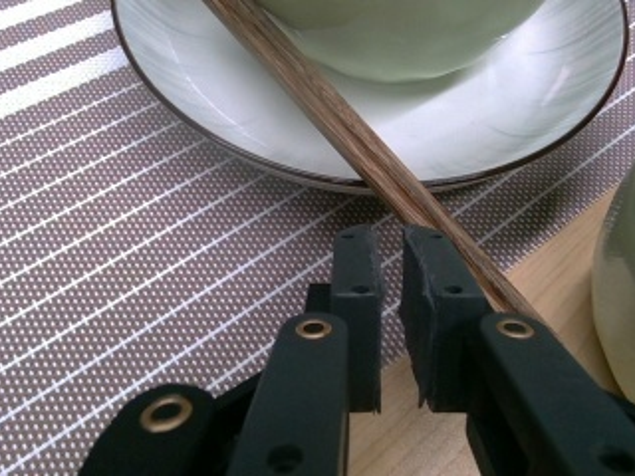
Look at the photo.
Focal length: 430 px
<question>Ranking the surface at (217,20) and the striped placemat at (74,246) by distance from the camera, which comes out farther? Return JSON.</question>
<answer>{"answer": "surface at (217,20)"}</answer>
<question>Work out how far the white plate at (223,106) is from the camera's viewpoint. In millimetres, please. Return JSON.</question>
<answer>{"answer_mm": 150}</answer>
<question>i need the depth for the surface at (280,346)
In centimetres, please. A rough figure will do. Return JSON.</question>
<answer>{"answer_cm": 7}</answer>
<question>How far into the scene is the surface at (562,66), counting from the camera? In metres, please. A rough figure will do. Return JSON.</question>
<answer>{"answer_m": 0.15}</answer>
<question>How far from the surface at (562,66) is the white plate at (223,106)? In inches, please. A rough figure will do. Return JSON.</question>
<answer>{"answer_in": 5}</answer>
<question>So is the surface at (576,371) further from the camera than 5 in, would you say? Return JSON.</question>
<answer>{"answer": false}</answer>
